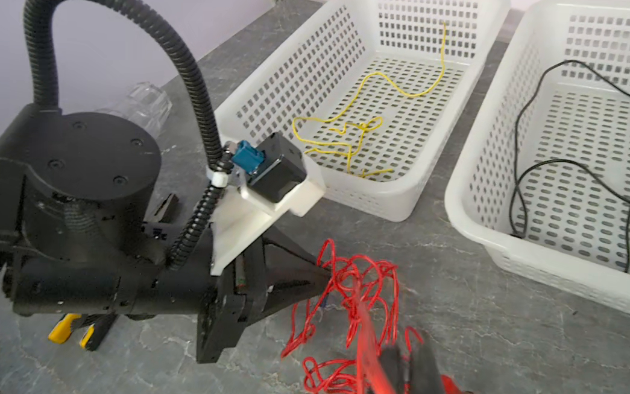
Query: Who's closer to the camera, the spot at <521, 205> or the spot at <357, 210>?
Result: the spot at <521, 205>
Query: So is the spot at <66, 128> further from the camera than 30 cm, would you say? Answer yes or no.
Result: no
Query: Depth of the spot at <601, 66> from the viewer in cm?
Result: 43.0 cm
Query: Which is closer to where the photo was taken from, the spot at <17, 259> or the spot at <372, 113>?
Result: the spot at <17, 259>
